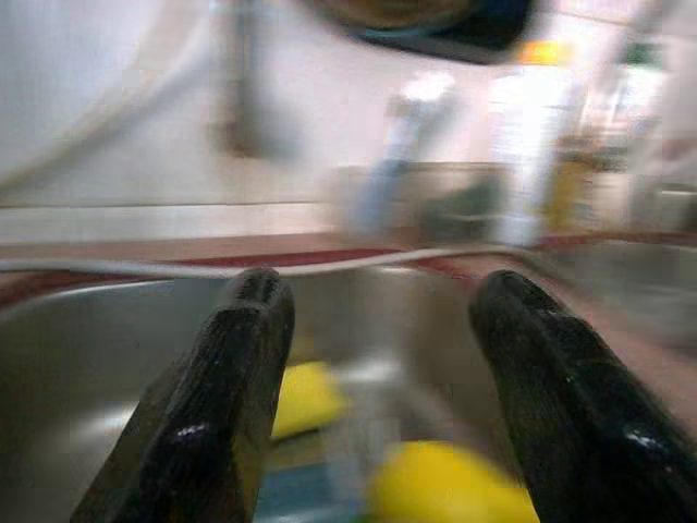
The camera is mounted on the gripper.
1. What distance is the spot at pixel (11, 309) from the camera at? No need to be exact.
12 in
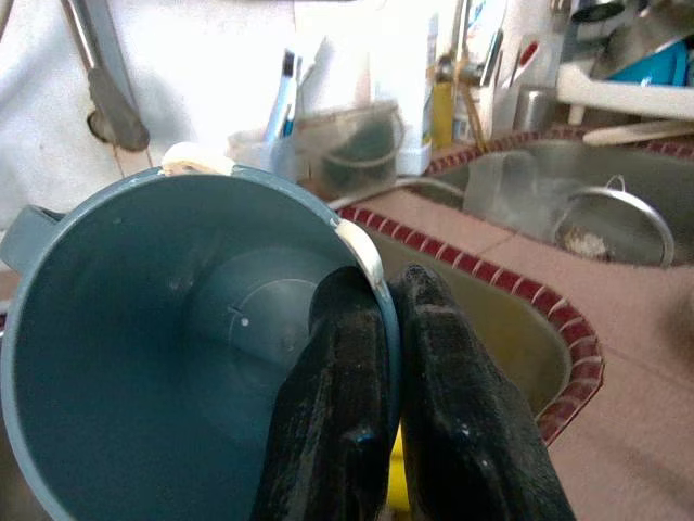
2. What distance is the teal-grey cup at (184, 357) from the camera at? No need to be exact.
5 in
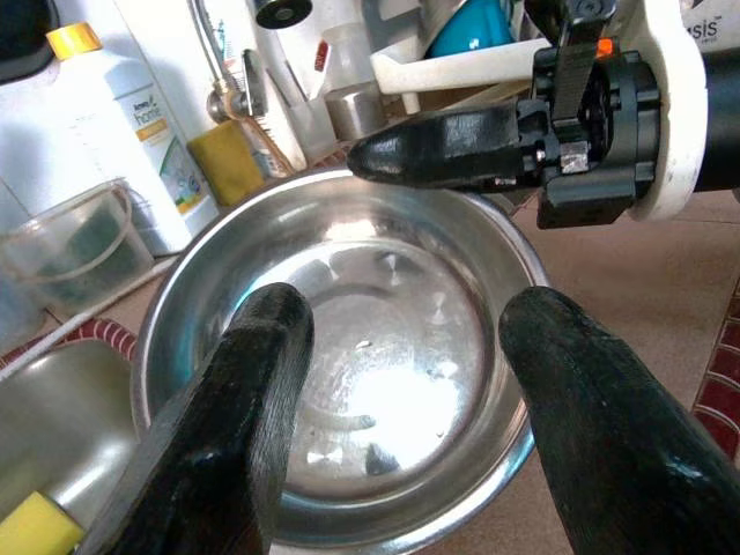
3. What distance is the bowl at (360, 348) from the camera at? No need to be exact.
8 in
